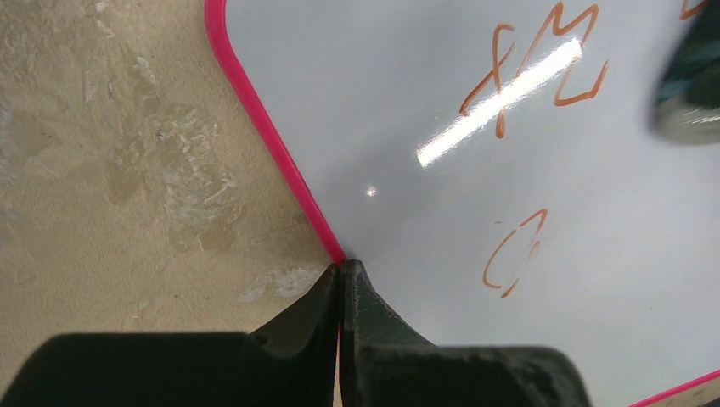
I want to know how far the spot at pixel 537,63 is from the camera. Around 125 mm
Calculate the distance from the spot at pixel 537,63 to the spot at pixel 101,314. Around 191 mm
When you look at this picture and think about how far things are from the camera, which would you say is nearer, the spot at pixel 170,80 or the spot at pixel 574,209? The spot at pixel 170,80
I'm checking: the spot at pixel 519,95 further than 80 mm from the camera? Yep
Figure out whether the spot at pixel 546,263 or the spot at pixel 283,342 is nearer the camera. The spot at pixel 283,342
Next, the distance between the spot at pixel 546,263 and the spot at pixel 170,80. Around 166 mm
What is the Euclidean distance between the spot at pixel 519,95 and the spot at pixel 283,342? Around 113 mm
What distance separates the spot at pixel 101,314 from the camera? Around 145 mm
